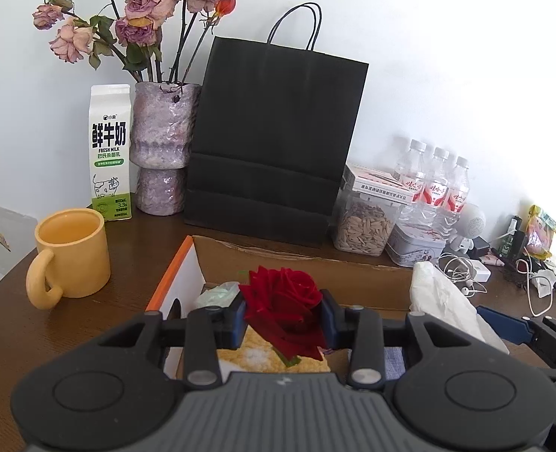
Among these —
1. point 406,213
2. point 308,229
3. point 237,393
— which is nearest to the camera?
point 237,393

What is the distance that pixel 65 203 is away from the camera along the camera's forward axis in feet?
1.935

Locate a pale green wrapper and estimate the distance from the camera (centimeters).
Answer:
(217, 295), 25.6 centimeters

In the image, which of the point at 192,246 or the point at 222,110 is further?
the point at 222,110

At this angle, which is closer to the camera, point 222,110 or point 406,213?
point 222,110

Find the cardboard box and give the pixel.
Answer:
(306, 265)

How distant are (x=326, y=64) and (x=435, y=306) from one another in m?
0.371

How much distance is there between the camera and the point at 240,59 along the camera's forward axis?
1.247 feet

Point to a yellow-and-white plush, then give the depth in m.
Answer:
(257, 357), 0.194 m

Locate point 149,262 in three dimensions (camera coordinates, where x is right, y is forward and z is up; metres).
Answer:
(-0.180, 0.362, -0.051)

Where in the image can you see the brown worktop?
[20, 325]

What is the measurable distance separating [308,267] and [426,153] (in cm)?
38.6

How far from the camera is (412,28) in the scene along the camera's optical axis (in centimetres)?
41.7

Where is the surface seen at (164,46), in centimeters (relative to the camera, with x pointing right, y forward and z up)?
(-22.5, 43.4, 35.1)

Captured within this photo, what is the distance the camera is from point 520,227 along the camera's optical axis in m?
0.572

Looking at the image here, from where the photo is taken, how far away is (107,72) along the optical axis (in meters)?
0.460

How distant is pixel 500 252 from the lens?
23.14 inches

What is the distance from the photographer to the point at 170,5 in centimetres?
27.2

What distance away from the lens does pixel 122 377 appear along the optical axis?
52 millimetres

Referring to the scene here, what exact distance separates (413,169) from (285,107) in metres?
0.296
